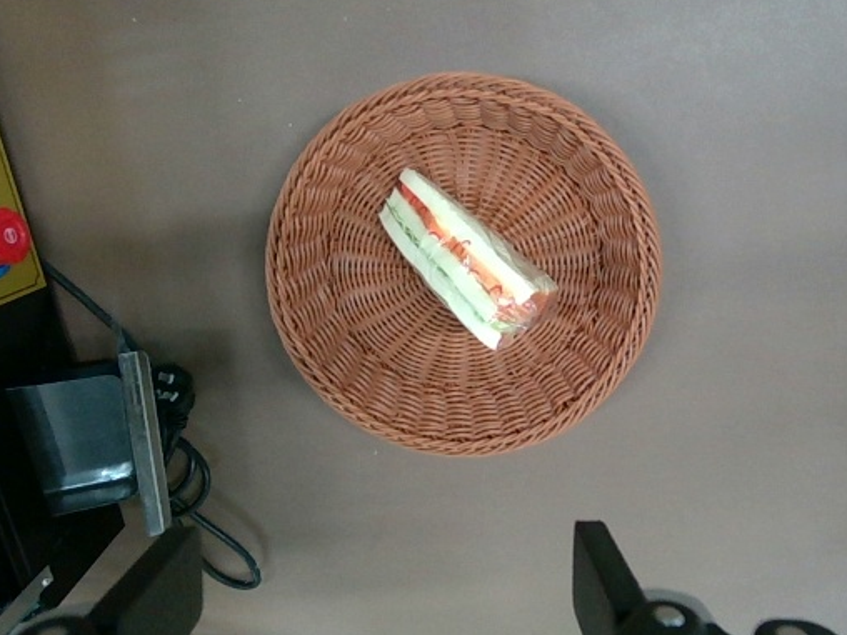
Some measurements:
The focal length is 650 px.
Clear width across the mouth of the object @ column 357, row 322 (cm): 27.2
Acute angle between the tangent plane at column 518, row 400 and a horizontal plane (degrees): 52
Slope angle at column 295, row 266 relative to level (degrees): 63
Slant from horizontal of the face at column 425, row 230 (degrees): 47
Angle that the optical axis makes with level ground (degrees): 71
